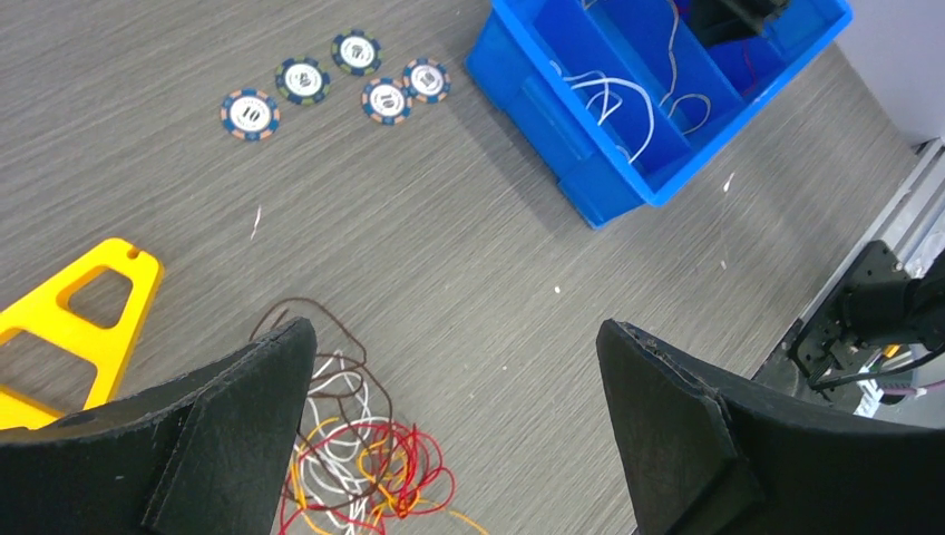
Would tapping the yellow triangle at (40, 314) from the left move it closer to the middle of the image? yes
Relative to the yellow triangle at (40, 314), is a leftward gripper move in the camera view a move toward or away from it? toward
